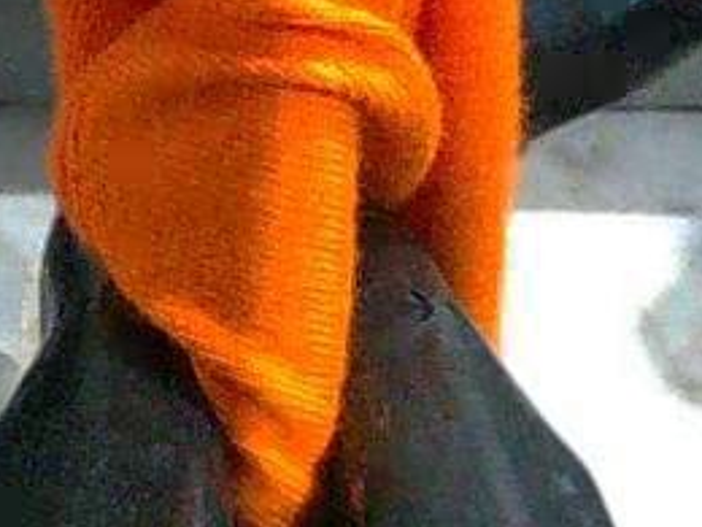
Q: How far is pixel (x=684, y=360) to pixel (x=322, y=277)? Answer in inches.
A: 40.2 inches or so.
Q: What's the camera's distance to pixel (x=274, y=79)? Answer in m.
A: Roughly 0.065 meters.
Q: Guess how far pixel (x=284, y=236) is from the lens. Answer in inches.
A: The depth is 2.5 inches.
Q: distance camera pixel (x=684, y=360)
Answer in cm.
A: Around 104.1 centimeters.
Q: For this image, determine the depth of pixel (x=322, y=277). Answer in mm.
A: The camera is 64 millimeters from pixel (x=322, y=277).
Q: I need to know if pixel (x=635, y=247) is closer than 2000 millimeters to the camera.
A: Yep.
